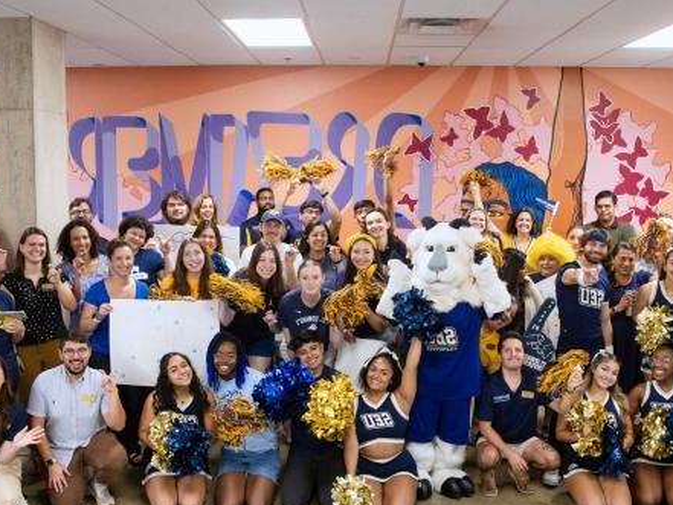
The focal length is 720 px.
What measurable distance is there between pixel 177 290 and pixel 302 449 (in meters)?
1.19

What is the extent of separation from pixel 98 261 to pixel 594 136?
214 inches

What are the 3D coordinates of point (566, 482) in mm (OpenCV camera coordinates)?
(1238, 1240, 3903)

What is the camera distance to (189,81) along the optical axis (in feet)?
25.6

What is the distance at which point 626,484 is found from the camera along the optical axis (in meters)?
3.86

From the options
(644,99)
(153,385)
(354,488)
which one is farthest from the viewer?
(644,99)

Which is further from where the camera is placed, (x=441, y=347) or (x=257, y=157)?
(x=257, y=157)

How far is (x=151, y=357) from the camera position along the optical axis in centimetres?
410

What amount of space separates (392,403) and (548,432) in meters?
1.26

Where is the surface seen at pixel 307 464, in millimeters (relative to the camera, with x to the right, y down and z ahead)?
(-158, 1151, 3894)

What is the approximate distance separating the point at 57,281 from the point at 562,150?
553 centimetres

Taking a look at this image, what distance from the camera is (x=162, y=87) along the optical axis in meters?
7.82

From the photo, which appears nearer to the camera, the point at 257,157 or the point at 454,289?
the point at 454,289

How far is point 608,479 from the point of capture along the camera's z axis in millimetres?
3855

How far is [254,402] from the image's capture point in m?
3.83

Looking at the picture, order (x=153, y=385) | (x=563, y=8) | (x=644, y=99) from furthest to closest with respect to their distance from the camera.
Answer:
(x=644, y=99)
(x=563, y=8)
(x=153, y=385)

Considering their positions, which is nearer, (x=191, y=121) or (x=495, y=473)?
(x=495, y=473)

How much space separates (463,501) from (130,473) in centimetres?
194

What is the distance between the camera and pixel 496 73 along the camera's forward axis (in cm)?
770

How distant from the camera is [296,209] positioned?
25.4 ft

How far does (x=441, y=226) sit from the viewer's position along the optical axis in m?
4.03

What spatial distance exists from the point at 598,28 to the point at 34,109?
4.38 metres

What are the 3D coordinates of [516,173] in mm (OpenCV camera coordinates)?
(1925, -848, 7820)
